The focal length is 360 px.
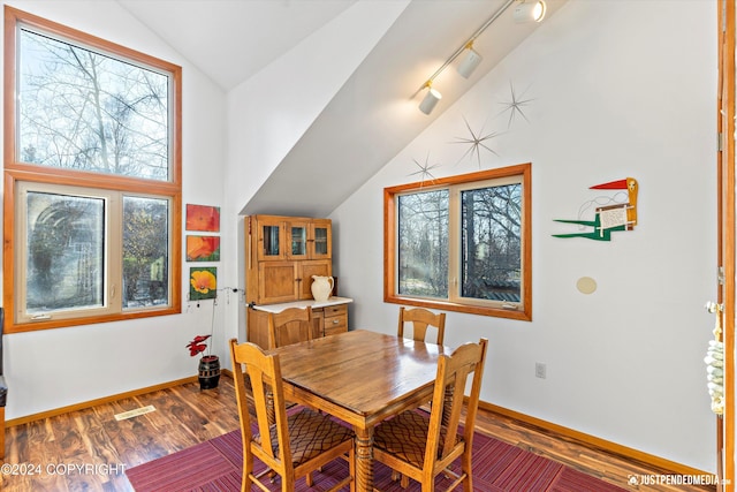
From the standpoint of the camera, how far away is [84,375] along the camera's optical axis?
10.4ft

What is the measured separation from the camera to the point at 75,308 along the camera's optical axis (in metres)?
3.20

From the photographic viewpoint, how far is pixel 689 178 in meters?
2.23

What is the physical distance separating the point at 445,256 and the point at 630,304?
5.18 ft

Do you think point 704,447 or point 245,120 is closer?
point 704,447

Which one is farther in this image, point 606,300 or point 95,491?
point 606,300

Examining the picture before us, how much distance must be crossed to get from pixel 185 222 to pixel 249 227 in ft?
2.19

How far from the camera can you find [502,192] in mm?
3191

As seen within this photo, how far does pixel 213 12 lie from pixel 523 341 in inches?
149

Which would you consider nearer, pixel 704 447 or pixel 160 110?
pixel 704 447

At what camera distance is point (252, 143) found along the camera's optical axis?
3.68 m

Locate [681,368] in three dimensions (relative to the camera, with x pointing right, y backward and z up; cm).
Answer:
(197, -226, -77)

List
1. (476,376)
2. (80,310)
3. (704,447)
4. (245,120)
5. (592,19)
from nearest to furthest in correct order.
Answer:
(476,376) < (704,447) < (592,19) < (80,310) < (245,120)

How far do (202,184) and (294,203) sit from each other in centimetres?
103

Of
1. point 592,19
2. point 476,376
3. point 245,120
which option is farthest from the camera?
point 245,120

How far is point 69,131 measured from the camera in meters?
3.17

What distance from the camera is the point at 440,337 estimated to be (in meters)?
2.57

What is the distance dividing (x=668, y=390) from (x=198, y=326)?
410 centimetres

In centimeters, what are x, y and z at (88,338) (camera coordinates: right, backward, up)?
(-251, -321, -82)

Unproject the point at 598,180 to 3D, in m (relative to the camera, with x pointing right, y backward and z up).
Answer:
(1.64, -2.56, 0.47)

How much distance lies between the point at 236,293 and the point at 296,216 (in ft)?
3.63

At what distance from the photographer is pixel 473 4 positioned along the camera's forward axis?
96.7 inches

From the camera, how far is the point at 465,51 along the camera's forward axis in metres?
2.79
